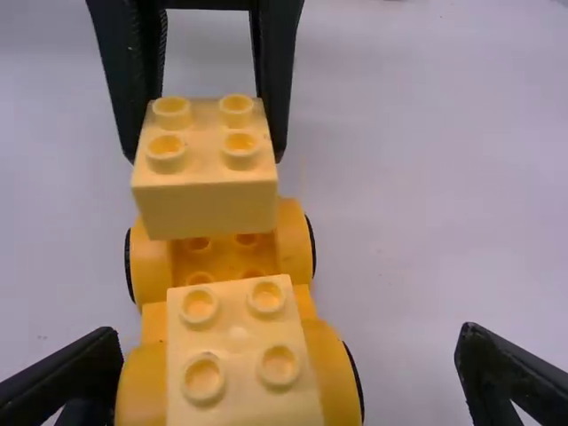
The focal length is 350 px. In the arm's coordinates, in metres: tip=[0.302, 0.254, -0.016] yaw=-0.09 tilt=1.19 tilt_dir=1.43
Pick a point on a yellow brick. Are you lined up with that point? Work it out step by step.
Yellow brick: at (240, 370)
Spot straight below the gripper: (287, 344)
Offset right in the picture ≈ -0.012 m
Offset up in the picture ≈ -0.012 m
Picture right, in the arm's axes = (cos(yaw), sin(yaw)) = (cos(-0.09), sin(-0.09)) = (0.996, -0.090)
Picture up, in the arm's axes = (-sin(yaw), cos(yaw)) = (0.090, 0.996)
Move = offset right × picture right + offset up × picture up = -0.012 × (0.996, -0.090) + (-0.012) × (0.090, 0.996) = (-0.013, -0.011) m
New position = tip + move = (0.302, 0.254) + (-0.013, -0.011) = (0.289, 0.243) m
Distance to move = √((-0.013)² + (-0.011)²) = 0.017 m
Lined up (within 0.02 m)? 0.017 < 0.02, so yes
